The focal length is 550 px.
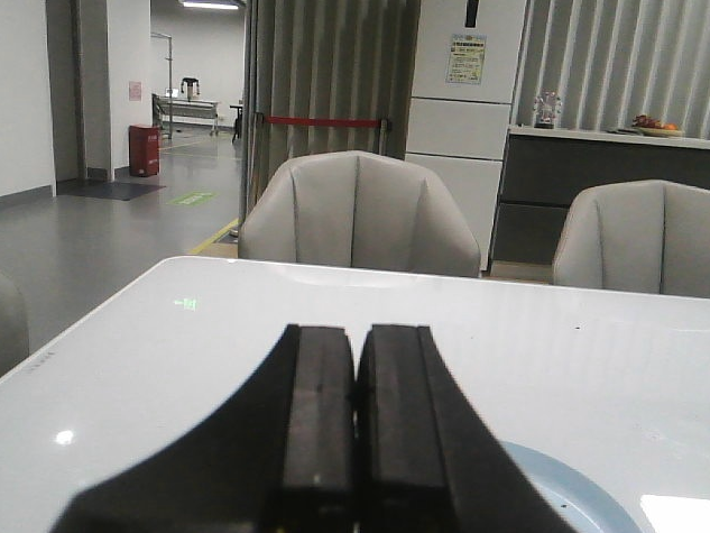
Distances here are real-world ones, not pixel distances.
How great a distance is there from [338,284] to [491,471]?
77.3 cm

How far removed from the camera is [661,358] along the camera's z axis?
26.09 inches

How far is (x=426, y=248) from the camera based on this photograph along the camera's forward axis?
1129mm

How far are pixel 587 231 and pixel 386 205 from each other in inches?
15.60

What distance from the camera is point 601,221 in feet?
3.475

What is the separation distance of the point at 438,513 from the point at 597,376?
59.8 cm

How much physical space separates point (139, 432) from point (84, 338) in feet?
0.679

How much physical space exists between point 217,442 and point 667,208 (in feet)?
3.926

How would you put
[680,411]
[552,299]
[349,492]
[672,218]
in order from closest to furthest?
[349,492] → [680,411] → [552,299] → [672,218]

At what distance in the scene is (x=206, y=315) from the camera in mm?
698

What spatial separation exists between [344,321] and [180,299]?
0.227m

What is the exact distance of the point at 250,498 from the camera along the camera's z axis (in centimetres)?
6.6

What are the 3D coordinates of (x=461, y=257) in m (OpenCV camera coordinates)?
(0.210, -0.018, 1.082)

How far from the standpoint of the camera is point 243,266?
90.0cm

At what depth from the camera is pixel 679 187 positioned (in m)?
1.091

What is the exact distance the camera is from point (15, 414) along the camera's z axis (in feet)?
1.545

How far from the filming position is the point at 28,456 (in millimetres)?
422

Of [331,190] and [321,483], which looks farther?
[331,190]

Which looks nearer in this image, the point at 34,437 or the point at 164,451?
the point at 164,451

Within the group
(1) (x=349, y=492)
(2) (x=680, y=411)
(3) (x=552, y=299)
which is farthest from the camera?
(3) (x=552, y=299)

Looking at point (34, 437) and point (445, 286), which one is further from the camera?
point (445, 286)

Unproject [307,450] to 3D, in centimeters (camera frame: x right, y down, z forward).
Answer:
(-0.7, 2.6, 7.9)

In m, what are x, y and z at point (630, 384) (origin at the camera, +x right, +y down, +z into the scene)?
(0.293, 0.125, 0.595)
